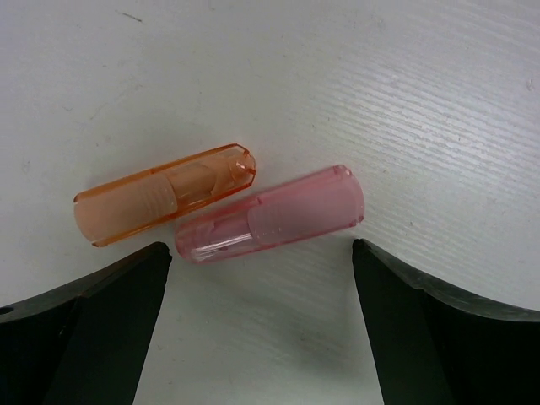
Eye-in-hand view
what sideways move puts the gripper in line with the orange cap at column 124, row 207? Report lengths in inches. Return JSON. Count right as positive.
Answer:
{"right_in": -2.4}
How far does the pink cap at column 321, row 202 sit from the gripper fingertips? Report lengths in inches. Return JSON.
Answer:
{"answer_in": 1.3}
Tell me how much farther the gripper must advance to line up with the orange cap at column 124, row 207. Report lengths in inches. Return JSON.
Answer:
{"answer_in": 0.5}
